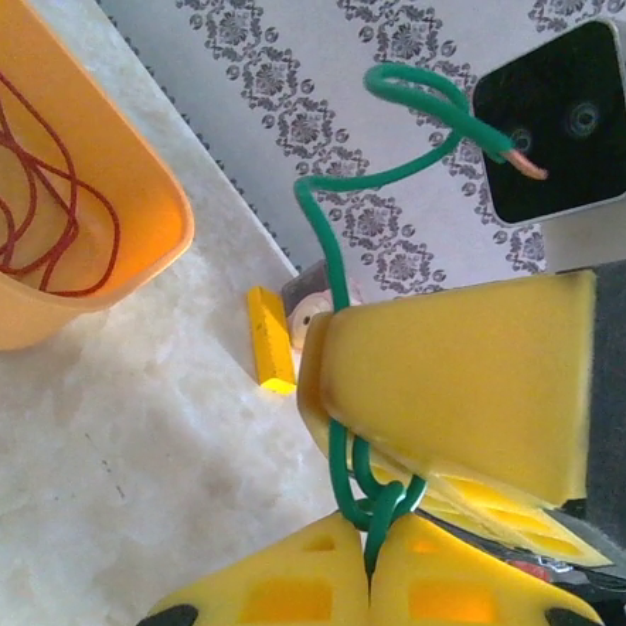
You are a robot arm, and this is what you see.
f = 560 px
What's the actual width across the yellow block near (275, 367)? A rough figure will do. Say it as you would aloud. Thirty-one millimetres
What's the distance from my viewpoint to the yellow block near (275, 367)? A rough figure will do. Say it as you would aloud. Four hundred twenty-five millimetres
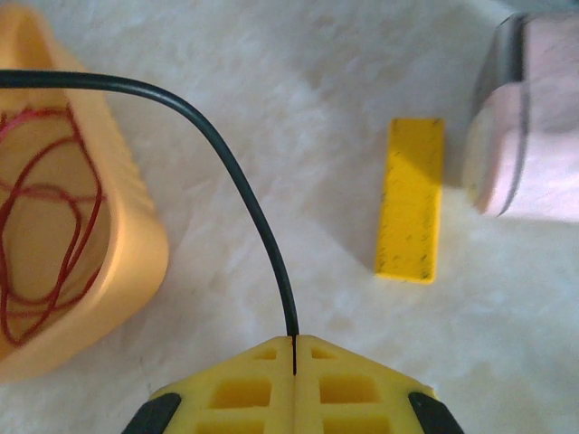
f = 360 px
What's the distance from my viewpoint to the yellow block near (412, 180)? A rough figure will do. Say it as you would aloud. One hundred ninety millimetres
